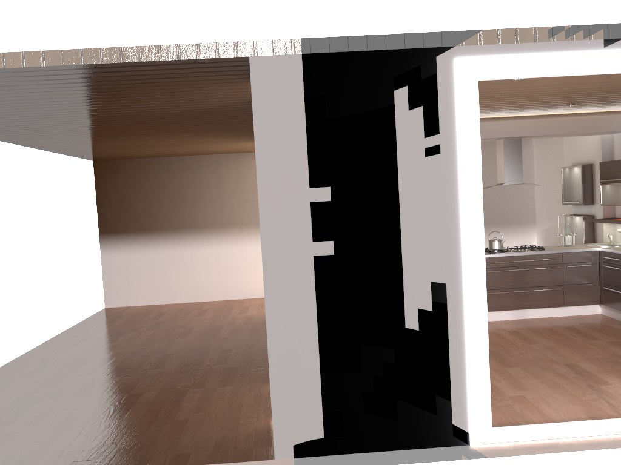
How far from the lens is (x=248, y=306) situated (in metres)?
9.23

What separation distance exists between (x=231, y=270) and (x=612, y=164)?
6368 millimetres

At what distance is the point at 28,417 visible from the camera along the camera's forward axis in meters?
4.68

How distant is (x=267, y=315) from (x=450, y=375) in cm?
131

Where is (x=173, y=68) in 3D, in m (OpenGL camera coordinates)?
(-0.93, 1.13, -3.68)

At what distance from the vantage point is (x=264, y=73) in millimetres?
3505

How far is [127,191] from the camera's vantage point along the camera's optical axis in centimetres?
981

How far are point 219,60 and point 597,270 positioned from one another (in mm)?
5892

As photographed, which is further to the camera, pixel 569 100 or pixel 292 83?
pixel 569 100

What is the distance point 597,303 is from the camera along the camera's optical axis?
23.4 ft

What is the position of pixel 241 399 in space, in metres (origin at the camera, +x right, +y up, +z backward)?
(-0.62, -1.50, -4.83)

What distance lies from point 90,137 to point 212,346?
9.98 ft

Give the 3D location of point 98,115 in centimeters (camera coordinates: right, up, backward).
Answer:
(-208, 115, -527)

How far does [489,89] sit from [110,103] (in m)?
3.49

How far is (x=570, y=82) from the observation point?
197 inches

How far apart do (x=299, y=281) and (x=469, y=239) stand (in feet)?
3.84

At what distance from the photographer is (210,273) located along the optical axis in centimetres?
995

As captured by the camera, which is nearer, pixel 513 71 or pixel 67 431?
pixel 513 71

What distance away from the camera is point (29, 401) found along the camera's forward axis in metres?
5.10

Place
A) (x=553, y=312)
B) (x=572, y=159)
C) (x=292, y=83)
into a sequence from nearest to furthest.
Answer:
(x=292, y=83), (x=553, y=312), (x=572, y=159)

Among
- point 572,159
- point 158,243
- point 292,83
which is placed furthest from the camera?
point 158,243

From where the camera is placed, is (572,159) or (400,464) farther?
(572,159)

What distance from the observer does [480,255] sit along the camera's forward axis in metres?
3.65
